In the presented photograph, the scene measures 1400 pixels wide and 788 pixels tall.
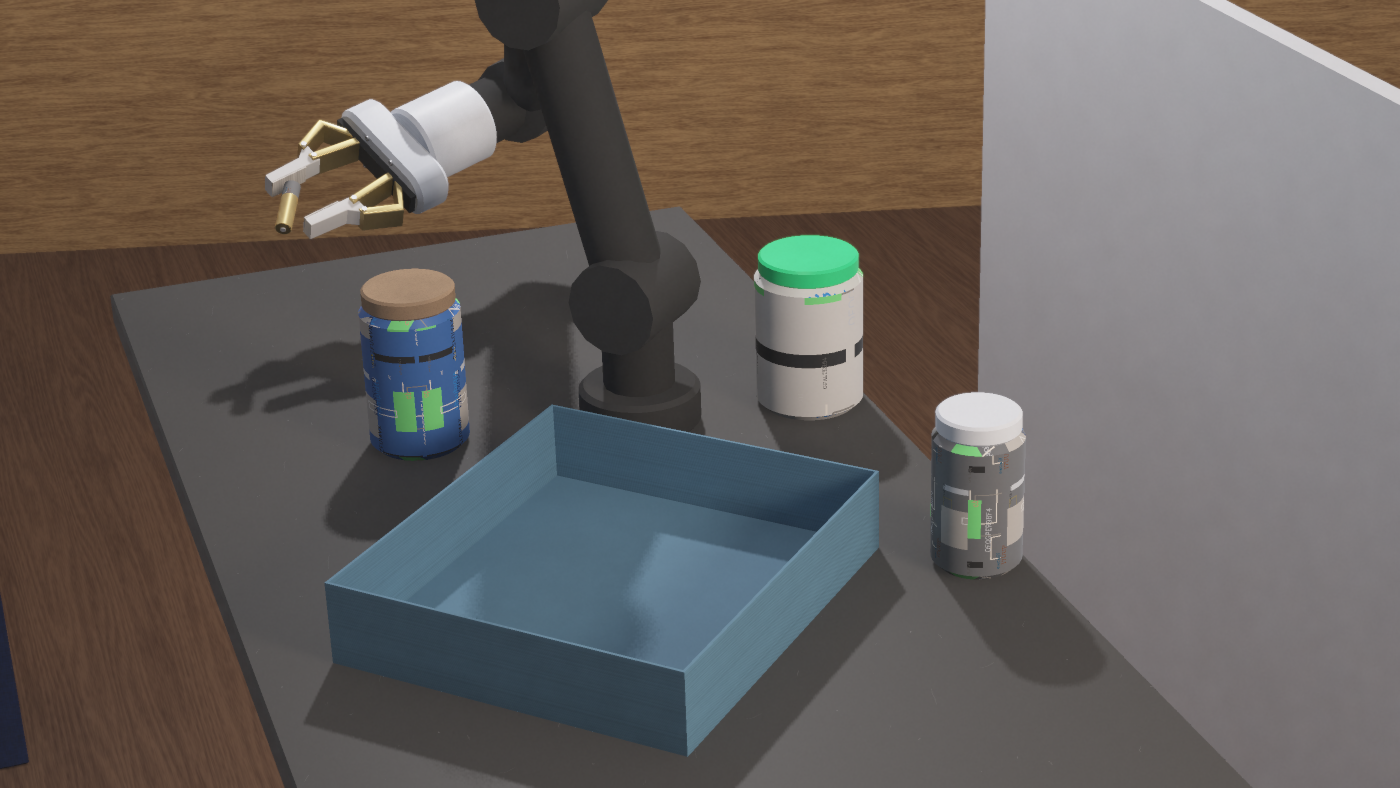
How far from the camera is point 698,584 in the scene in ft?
5.936

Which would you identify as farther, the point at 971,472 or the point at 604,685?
the point at 971,472

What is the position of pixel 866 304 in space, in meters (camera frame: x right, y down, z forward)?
(0.290, -0.156, 4.420)

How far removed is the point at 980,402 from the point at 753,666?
0.262 m

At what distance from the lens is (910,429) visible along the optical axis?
3971 millimetres

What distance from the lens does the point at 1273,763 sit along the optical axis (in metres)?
2.232

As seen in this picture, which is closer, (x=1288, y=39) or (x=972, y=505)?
(x=972, y=505)

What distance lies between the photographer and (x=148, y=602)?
354.9 centimetres

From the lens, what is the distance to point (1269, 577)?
2183 millimetres

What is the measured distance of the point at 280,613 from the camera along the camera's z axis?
1796 mm

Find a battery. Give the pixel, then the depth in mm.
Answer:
[287, 207], 2133 mm

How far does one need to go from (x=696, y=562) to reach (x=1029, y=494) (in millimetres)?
866

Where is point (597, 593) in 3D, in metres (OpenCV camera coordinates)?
(-0.073, 0.142, 1.802)

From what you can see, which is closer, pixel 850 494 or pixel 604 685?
pixel 604 685

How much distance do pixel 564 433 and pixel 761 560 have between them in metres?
0.207

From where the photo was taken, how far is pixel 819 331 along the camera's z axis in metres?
2.012

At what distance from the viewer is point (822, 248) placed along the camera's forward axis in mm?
2038

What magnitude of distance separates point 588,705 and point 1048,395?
1022 mm
